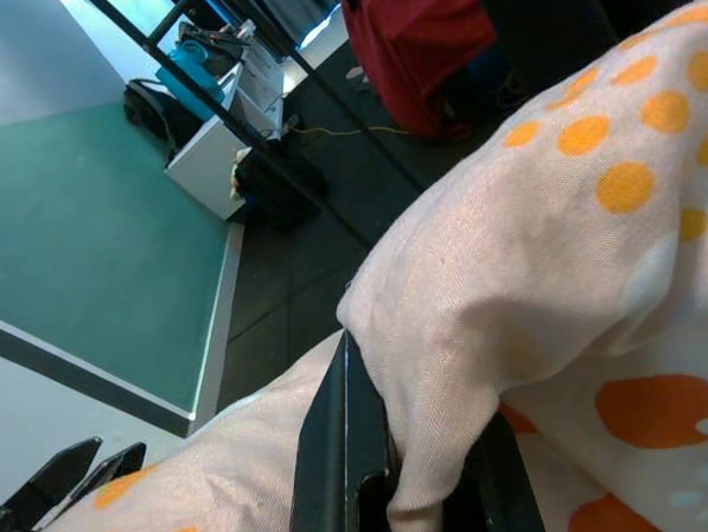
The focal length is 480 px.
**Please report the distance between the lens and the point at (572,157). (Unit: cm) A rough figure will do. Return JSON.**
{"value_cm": 7}

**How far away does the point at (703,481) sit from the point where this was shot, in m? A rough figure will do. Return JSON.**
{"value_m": 0.09}

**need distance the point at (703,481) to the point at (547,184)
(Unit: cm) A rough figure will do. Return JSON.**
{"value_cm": 7}

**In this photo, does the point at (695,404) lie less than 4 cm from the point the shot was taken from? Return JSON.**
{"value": false}

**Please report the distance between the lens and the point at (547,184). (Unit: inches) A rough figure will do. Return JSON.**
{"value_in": 3}

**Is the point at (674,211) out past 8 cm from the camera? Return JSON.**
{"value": false}

